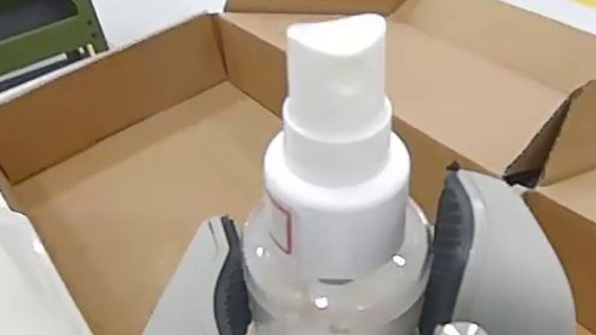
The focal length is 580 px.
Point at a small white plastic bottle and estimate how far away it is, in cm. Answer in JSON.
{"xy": [335, 242], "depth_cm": 9.9}
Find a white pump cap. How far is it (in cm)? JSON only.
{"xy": [335, 171], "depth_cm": 9.3}
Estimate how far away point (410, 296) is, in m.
0.110
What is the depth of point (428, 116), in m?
0.352
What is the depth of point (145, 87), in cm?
47.7
